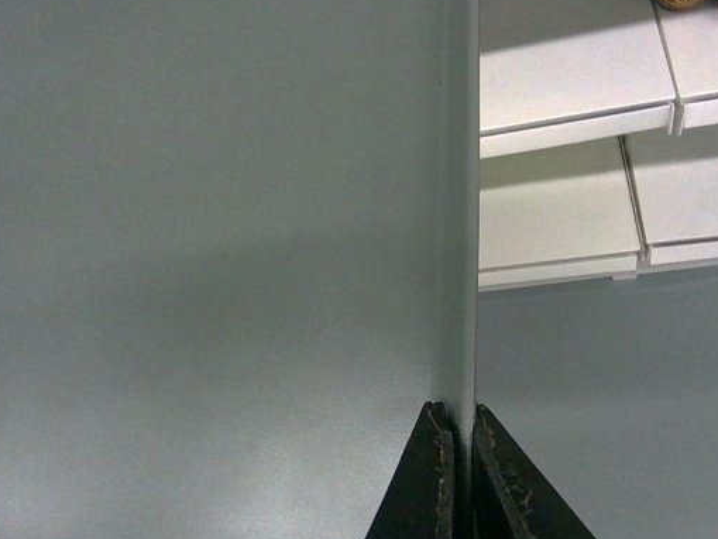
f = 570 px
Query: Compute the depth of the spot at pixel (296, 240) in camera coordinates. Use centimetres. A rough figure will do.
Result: 12 centimetres
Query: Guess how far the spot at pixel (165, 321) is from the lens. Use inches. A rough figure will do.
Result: 5 inches
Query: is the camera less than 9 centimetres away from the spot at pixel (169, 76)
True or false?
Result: false
